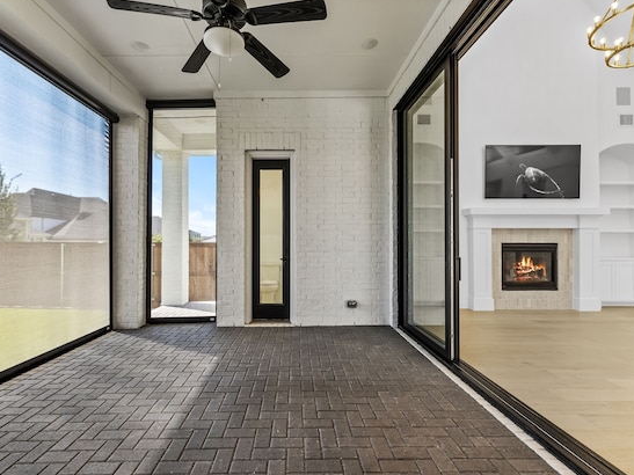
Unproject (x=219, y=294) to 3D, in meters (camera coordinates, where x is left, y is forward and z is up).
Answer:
(1.30, 4.65, -0.76)

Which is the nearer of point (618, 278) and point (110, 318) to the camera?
point (110, 318)

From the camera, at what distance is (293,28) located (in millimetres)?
3323

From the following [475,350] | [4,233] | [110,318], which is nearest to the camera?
[4,233]

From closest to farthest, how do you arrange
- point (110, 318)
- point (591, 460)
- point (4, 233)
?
point (591, 460)
point (4, 233)
point (110, 318)

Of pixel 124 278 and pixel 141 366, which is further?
pixel 124 278

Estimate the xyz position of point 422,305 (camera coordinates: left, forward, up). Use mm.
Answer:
(-1148, 3975, -746)

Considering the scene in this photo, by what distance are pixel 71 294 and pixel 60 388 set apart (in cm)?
135

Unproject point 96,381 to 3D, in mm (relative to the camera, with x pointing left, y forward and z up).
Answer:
(1734, 2688, -1134)

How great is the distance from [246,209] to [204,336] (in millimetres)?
1716

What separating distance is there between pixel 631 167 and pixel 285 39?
6515mm

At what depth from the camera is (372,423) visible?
2.11 m

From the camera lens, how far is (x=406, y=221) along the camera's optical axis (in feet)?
14.7

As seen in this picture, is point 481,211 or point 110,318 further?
point 481,211

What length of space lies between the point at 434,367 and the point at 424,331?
0.79 meters

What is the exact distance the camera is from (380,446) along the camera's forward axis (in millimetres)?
1870

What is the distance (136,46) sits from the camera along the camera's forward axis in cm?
358

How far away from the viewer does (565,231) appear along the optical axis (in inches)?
237

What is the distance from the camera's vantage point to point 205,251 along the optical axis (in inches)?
193

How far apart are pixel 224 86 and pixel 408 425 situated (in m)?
4.27

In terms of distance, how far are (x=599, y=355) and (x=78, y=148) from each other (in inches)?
222

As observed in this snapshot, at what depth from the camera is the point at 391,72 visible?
14.1 ft

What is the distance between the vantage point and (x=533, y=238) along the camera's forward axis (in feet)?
19.7
